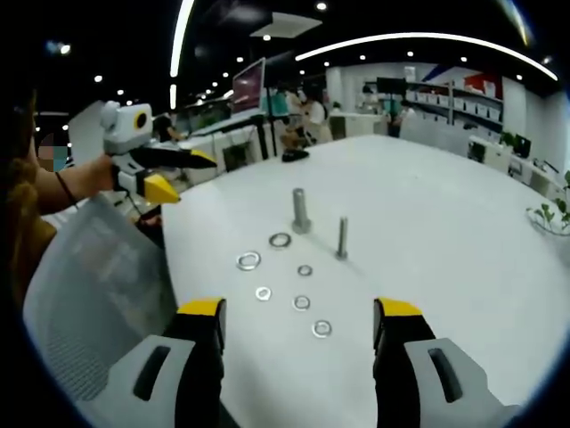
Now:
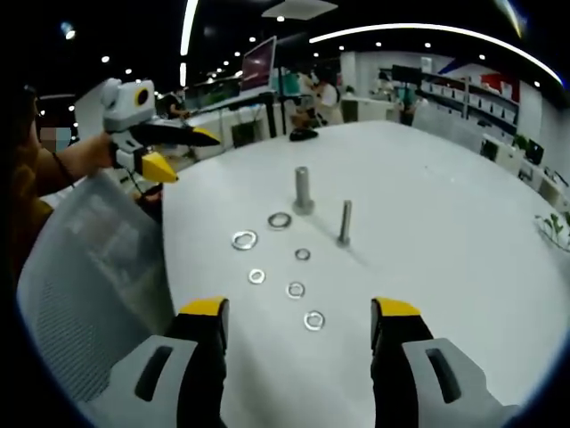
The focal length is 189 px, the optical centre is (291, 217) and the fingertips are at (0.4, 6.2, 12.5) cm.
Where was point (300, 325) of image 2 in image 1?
[308, 334]
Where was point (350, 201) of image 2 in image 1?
[346, 218]
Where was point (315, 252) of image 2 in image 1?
[316, 268]
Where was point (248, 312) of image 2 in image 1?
[257, 327]
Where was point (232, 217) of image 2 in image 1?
[234, 238]
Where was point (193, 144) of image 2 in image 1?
[192, 166]
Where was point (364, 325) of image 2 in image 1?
[367, 329]
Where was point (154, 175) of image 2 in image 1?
[157, 196]
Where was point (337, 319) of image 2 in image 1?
[343, 326]
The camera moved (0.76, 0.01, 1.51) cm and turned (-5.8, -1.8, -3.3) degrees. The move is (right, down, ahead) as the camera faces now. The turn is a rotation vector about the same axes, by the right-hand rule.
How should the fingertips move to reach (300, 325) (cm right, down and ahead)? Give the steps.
In image 1: (308, 334)
Lens distortion: too large to triangulate
Estimated depth ≈ 14.8 cm
Right of the camera ≈ 0.8 cm
Down from the camera ≈ 9.5 cm
From the fingertips = (right, down, depth) - fingertips = (0.8, 9.5, 14.8) - (0.4, 6.2, 12.5) = (0.4, 3.3, 2.3) cm
Would the fingertips close on that exact spot? no
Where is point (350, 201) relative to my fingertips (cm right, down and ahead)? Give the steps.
In image 1: (346, 218)
Lens distortion: small
With the camera's turn undone = (346, 218) rotated by (5.8, 1.8, 3.3) degrees = (353, 202)
Shift in x = 353 - 350 = 3 px, too small to triangulate
Estimated depth ≈ 18.6 cm
Right of the camera ≈ 6.0 cm
Down from the camera ≈ -1.6 cm
From the fingertips = (right, down, depth) - fingertips = (6.0, -1.6, 18.6) - (0.4, 6.2, 12.5) = (5.6, -7.8, 6.1) cm
Would the fingertips close on that exact spot? no
